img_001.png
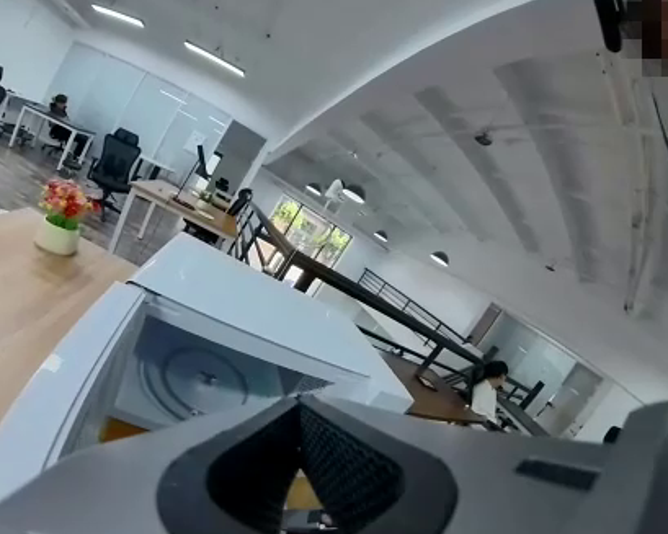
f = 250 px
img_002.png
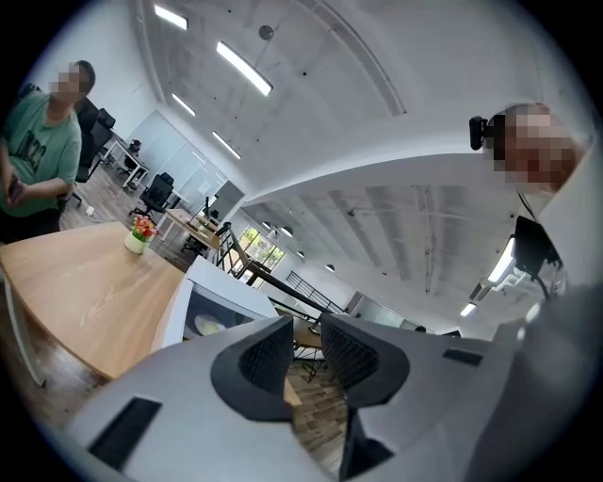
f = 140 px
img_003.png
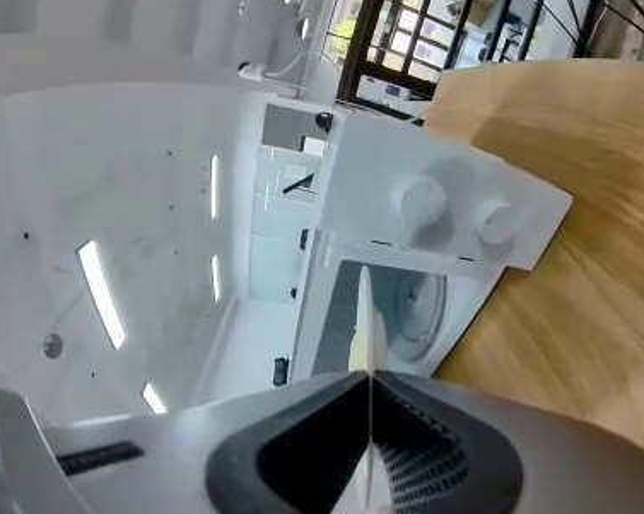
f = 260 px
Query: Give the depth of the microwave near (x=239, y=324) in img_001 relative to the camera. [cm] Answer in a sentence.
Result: The range from the camera to the microwave near (x=239, y=324) in img_001 is 26.6 centimeters.
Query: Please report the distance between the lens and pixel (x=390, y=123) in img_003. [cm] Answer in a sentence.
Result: The camera sees pixel (x=390, y=123) in img_003 at a depth of 16.5 centimeters.
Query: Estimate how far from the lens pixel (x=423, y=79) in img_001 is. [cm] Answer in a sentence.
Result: As far as I can tell, pixel (x=423, y=79) in img_001 is 112.5 centimeters from the camera.
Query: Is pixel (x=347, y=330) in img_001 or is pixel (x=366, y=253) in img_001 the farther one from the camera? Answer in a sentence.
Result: Comparing pixel (x=366, y=253) in img_001 and pixel (x=347, y=330) in img_001, the more distant object is pixel (x=366, y=253) in img_001.
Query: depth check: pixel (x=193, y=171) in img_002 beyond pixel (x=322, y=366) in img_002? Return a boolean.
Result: True
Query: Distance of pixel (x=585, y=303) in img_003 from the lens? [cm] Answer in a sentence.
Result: The depth at pixel (x=585, y=303) in img_003 is 17.0 centimeters.
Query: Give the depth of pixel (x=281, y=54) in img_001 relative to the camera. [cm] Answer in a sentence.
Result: Pixel (x=281, y=54) in img_001 is at a depth of 307.8 centimeters.
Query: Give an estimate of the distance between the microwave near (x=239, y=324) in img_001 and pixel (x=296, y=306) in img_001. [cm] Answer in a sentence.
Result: Pixel (x=296, y=306) in img_001 lies at a distance from the microwave near (x=239, y=324) in img_001 of about 18.8 centimeters.
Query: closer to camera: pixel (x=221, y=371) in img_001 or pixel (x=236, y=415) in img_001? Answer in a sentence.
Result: Of pixel (x=221, y=371) in img_001 and pixel (x=236, y=415) in img_001, the one in front from the camera's view is pixel (x=236, y=415) in img_001.
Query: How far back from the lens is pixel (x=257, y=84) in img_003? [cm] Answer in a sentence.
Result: Seen from the camera, pixel (x=257, y=84) in img_003 lies at a depth of 324.5 centimeters.
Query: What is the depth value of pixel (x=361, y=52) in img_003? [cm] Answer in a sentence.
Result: The range from the camera to pixel (x=361, y=52) in img_003 is 84.2 centimeters.
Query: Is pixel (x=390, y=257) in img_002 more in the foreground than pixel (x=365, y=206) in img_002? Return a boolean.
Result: False
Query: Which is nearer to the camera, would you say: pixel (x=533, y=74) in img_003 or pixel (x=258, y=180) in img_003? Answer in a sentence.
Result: Of pixel (x=533, y=74) in img_003 and pixel (x=258, y=180) in img_003, the one in front from the camera's view is pixel (x=533, y=74) in img_003.
